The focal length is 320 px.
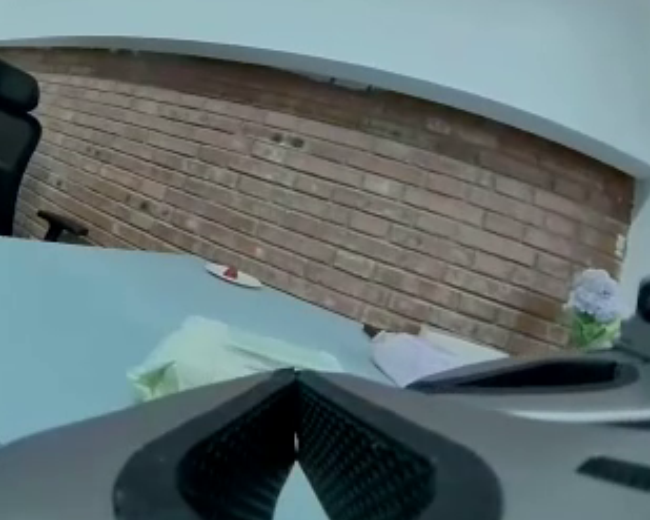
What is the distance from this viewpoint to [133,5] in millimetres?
893

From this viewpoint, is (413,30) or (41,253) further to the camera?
(413,30)

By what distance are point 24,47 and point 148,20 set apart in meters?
1.156

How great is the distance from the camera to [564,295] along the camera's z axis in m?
0.833

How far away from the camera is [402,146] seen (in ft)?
2.914

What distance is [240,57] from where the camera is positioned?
89.2cm

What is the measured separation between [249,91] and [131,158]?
20.10 inches

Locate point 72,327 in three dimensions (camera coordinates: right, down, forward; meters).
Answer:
(-0.250, 0.076, 0.265)

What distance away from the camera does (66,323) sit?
265mm

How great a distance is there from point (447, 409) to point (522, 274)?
3.051 feet

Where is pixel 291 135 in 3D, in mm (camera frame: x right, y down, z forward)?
(-102, -385, 928)

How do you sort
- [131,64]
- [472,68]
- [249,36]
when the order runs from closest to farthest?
[472,68] → [249,36] → [131,64]

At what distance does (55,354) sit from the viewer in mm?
212

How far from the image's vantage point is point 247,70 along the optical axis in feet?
3.118

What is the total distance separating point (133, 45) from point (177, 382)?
4.442 ft

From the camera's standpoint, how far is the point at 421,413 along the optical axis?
8.4 cm

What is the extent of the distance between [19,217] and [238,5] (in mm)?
1347

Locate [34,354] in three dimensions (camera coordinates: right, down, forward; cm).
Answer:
(-23.0, 8.6, 19.6)

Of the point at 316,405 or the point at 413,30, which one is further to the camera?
the point at 413,30

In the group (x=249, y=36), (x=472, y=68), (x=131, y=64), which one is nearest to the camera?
(x=472, y=68)

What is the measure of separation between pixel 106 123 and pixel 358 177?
40.74 inches

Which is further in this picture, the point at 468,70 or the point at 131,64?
the point at 131,64

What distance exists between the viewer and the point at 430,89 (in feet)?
2.564
